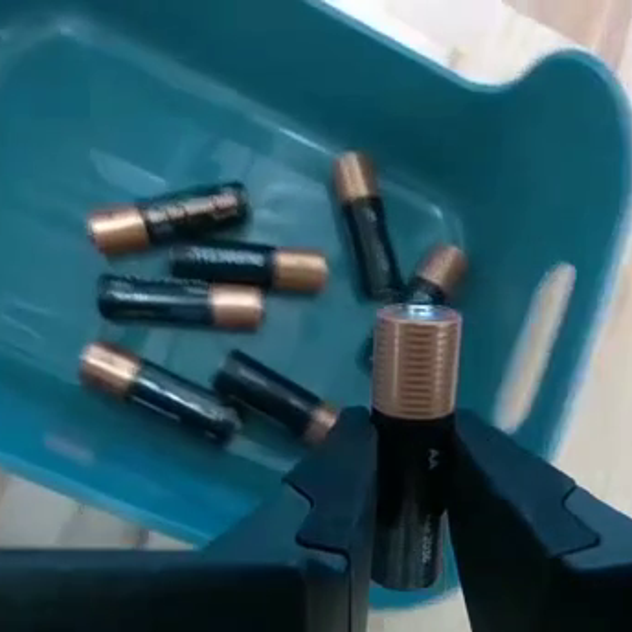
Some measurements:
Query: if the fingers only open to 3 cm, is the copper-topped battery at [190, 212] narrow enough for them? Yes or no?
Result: Yes
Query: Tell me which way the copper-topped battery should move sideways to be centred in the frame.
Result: right
